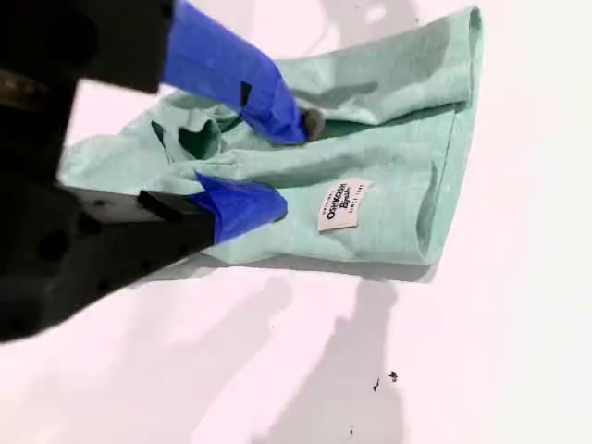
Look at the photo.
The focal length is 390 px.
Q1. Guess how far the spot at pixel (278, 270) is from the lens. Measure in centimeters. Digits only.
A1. 17.6

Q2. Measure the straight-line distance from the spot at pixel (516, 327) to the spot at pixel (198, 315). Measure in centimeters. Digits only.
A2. 13.0

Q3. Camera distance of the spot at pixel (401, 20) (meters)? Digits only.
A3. 0.213

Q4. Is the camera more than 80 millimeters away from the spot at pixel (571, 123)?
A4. yep

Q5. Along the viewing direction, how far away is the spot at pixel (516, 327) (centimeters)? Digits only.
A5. 12.5

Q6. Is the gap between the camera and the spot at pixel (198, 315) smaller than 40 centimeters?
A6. yep

